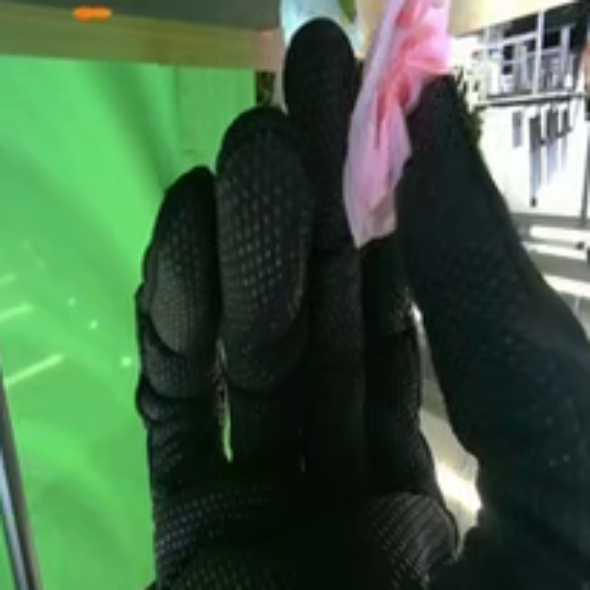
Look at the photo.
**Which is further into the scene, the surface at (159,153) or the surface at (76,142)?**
surface at (159,153)

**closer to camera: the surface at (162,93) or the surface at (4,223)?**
surface at (4,223)

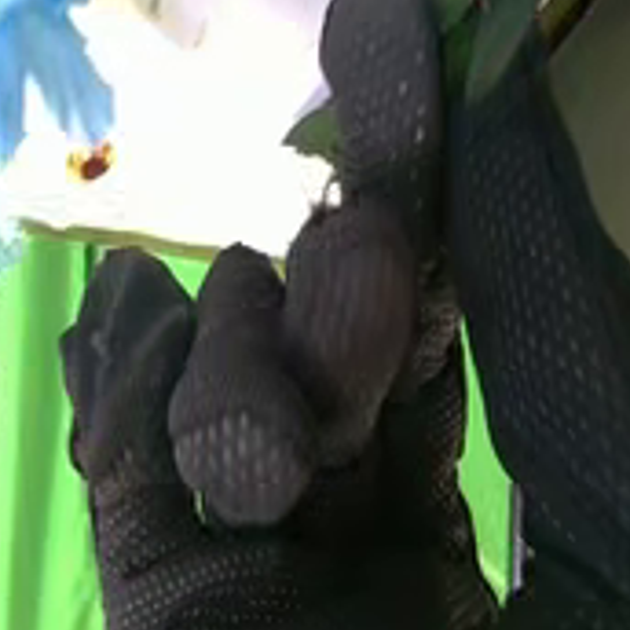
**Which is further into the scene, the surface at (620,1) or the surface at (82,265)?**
surface at (82,265)

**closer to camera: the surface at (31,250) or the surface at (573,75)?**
surface at (573,75)

